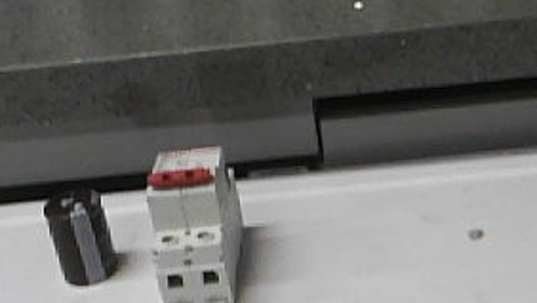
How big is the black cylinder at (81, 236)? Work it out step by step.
Actual size ≈ 5.0 cm
Edges: (68, 193), (96, 282)
Size in pixels = √((96 - 68)² + (282 - 193)²) = 93 px
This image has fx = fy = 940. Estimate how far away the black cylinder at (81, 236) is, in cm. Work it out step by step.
Distance = focal length · actual size / size in pixels = 940 · 5.0 / 93 = 50.5 cm
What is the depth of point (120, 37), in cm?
57.1
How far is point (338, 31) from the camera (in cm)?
54.2
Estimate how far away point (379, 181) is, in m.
0.57
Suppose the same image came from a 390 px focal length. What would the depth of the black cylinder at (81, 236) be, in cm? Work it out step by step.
Distance = focal length · actual size / size in pixels = 390 · 5.0 / 93 = 21.0 cm
